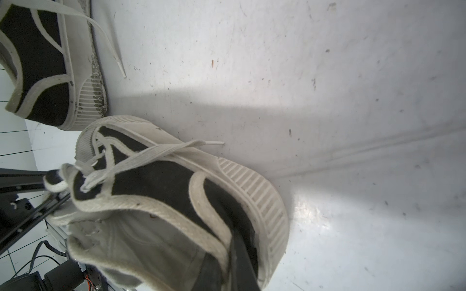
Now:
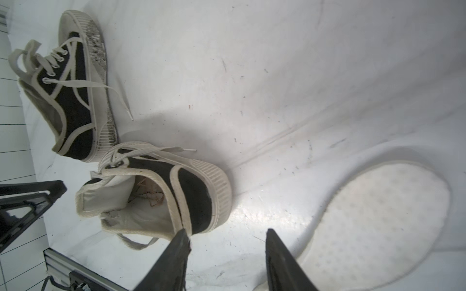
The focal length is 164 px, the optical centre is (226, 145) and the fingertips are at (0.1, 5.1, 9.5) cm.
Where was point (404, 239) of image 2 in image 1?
out of view
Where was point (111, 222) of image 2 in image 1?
[86, 243]
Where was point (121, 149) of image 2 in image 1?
[105, 127]
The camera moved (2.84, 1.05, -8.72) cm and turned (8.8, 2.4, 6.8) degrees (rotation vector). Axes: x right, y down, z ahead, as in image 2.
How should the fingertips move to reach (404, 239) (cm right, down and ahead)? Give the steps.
Same point in image 1: out of view, so can't triangulate
Depth by eye: about 14.2 cm
Right of the camera: about 15.5 cm
Down from the camera: about 7.7 cm
Offset = (right, down, depth) - fingertips = (15.5, 7.7, 14.2) - (0.1, 5.1, 9.5) = (15.4, 2.6, 4.7) cm
Between the fingers? no
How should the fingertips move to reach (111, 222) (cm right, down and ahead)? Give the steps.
Same point in image 1: (86, 243)
Lens distortion: small
With the camera's turn undone = (86, 243) rotated by (-8.8, -2.4, -6.8) degrees = (71, 306)
Disparity in y = 306 - 222 = 84 px
Pixels from centre = 306 - 145 = 161 px
Depth = (focal length * move down - pixels from centre * move ahead) / disparity = (164 * 1.05 - 161 * (-8.72)) / 84 = (172.2 - (-1403.92)) / 84 = 1576.12 / 84 = 18.8 cm
Right of the camera: about -13.3 cm
Down from the camera: about 8.3 cm
Offset = (right, down, depth) - fingertips = (-13.3, 8.3, 18.8) - (0.1, 5.1, 9.5) = (-13.4, 3.2, 9.3) cm
Between the fingers? no
